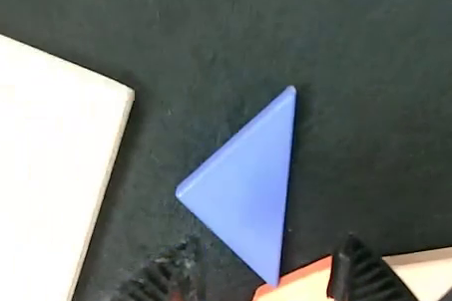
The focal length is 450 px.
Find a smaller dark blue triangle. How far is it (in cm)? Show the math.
Position in the image: (236, 191)
Edge pixels: (187, 176), (287, 186)
Apparent size = sqrt((287 - 187)^2 + (186 - 176)^2) = 100 px
Physical size ≈ 3.2 cm
Depth = focal length * physical size / apparent size = 450 * 3.2 / 100 = 14.4 cm
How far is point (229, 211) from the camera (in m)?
0.146
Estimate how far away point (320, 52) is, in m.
0.133
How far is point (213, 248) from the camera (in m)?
0.158
